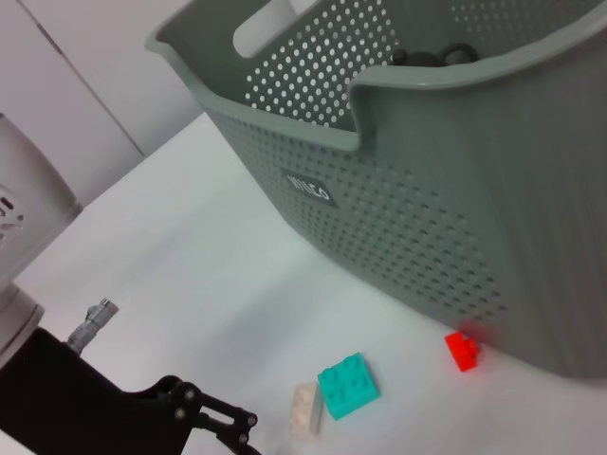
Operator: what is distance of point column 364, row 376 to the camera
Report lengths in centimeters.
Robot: approximately 35 cm
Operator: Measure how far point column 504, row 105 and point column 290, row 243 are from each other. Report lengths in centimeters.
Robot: approximately 34 cm
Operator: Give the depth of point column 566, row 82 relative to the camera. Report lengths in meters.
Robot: approximately 0.17 m
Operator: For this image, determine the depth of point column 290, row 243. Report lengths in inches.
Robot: approximately 20 in
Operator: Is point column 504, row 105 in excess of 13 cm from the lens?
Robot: yep
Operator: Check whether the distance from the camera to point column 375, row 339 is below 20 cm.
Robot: nope
